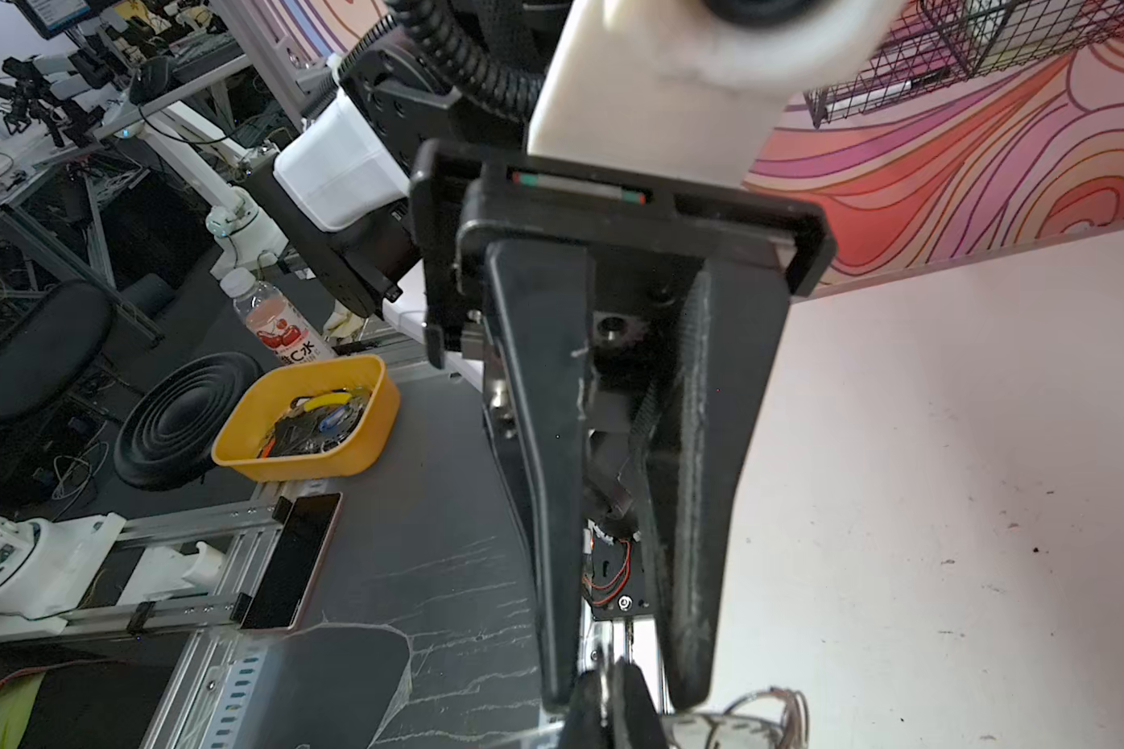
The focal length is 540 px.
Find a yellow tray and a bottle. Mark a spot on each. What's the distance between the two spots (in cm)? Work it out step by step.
Yellow tray: at (303, 379), depth: about 80.7 cm
Bottle: at (259, 302), depth: about 77.3 cm
Difference across the image: about 11.2 cm
Depth difference = 80.7 - 77.3 = 3.4 cm
Straight-line distance = sqrt(difference across the image^2 + depth difference^2) = sqrt(11.2^2 + 3.4^2) = 11.7 cm
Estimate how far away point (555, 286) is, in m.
0.109
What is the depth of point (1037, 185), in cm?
64.9
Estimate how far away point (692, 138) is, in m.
0.113
